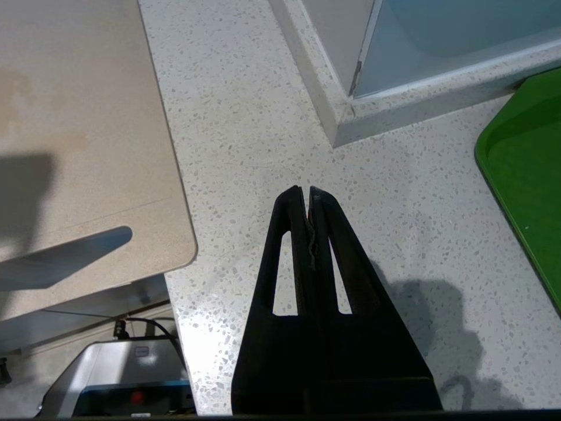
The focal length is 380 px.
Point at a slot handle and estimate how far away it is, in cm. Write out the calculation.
Pixel: (42, 266)
Opposite edges: (38, 250), (50, 287)
Span in pixels = sqrt((50 - 38)**2 + (287 - 250)**2) = 39 px
Actual span ~ 3.3 cm
Distance = focal length * actual span / span in pixels = 380 * 3.3 / 39 = 32.2 cm
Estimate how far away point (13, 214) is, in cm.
32.9
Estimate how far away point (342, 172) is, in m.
0.34
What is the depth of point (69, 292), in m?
0.31
